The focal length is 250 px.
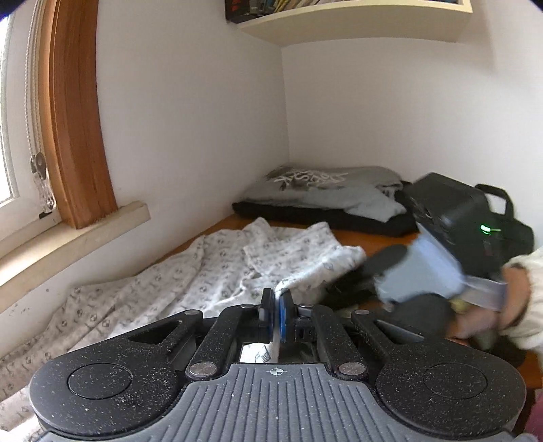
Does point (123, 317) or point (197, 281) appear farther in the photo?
point (197, 281)

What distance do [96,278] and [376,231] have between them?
467 mm

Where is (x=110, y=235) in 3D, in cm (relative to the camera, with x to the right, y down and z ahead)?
(-22.9, 0.5, 29.5)

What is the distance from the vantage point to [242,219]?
0.554 m

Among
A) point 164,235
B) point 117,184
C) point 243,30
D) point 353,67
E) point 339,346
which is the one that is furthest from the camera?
point 353,67

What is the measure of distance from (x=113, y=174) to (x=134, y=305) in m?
0.189

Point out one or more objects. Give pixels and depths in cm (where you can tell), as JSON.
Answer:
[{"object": "wooden table", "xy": [369, 239], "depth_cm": 42.0}, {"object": "wall shelf", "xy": [353, 24], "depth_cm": 44.3}, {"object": "white patterned garment", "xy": [203, 272], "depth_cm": 36.1}, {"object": "pale sill", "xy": [68, 234], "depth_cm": 26.1}, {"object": "black bag", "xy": [502, 217]}]

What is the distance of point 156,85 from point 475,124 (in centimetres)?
75.8

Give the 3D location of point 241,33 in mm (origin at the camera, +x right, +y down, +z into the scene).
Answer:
(-91, -484, 484)

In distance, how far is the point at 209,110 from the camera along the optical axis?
1.523 ft

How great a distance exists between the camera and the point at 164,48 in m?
0.328

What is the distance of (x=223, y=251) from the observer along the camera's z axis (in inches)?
15.79

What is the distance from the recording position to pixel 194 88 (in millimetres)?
418

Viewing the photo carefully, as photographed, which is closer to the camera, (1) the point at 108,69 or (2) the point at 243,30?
(1) the point at 108,69

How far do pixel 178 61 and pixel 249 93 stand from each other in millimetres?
236

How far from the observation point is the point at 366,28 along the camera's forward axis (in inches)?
18.07

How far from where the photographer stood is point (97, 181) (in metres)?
0.286

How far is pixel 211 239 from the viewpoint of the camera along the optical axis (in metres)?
0.423
